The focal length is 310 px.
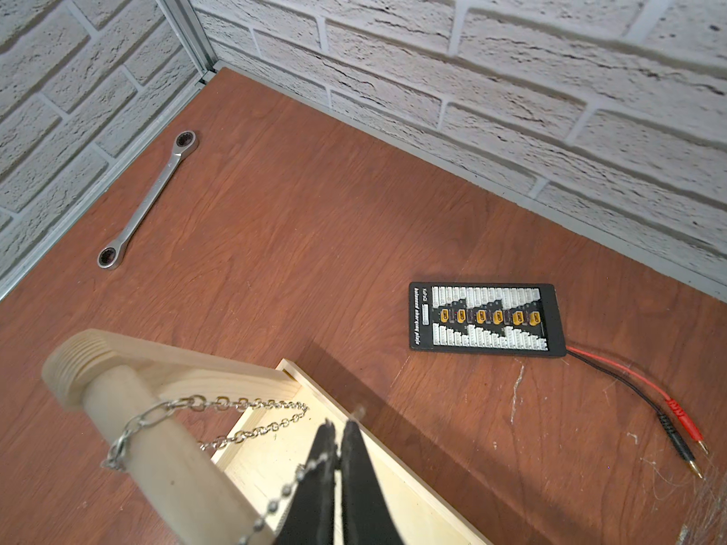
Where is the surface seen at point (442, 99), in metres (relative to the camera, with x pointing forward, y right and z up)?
(0.344, 0.086, 0.179)

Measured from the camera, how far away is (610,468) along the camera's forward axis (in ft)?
0.946

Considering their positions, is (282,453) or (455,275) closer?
(282,453)

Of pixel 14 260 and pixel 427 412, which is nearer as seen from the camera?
pixel 427 412

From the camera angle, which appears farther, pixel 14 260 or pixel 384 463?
pixel 14 260

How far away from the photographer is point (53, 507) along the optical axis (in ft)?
0.994

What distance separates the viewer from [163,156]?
448mm

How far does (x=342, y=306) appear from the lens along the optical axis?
35.1 centimetres

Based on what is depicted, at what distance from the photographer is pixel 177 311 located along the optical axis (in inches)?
14.33

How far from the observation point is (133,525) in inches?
11.55

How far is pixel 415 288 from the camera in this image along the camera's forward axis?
334mm

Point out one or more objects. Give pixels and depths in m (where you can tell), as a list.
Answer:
- black charging board (485, 318): 0.318 m
- round dowel bar (141, 425): 0.090 m
- wrench (150, 202): 0.415 m
- silver link chain (202, 405)

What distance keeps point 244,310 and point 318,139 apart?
247 mm

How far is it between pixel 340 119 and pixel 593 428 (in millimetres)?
457

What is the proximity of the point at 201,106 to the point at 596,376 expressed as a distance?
2.030 ft

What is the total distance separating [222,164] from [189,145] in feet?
0.211

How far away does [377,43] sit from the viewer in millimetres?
343

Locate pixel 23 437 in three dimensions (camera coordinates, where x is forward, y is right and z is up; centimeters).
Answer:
(32.8, -39.6, -17.9)
